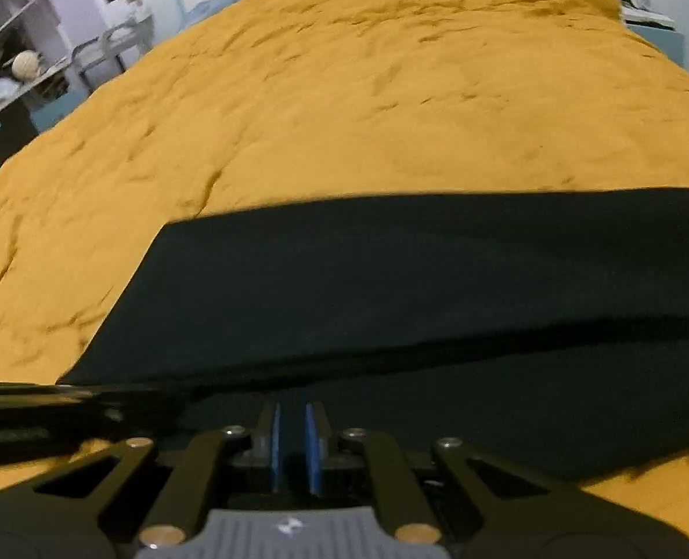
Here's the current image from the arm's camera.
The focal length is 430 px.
range delta point 385,160 minus point 399,202 (cm)	7.2
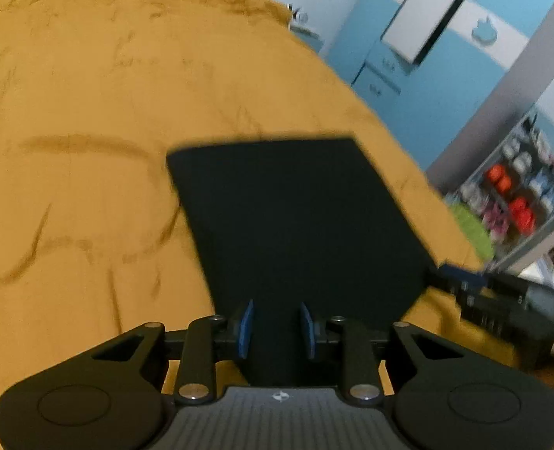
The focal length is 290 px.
range delta point 242,106 minus point 183,186 (cm)	13.4
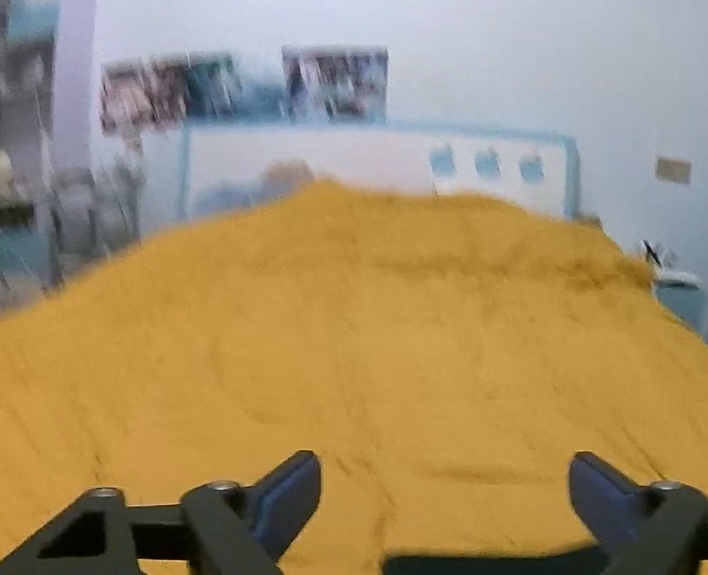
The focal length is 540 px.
range delta point 48,124 minus point 445,488 (cm)	137.7
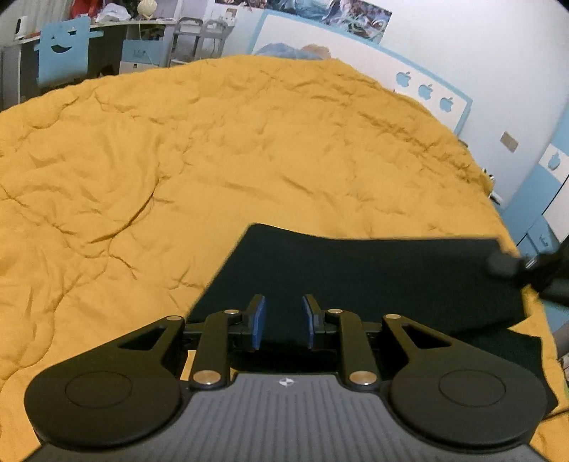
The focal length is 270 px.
range delta point 336,91 minus point 135,188 (cm)	78.7
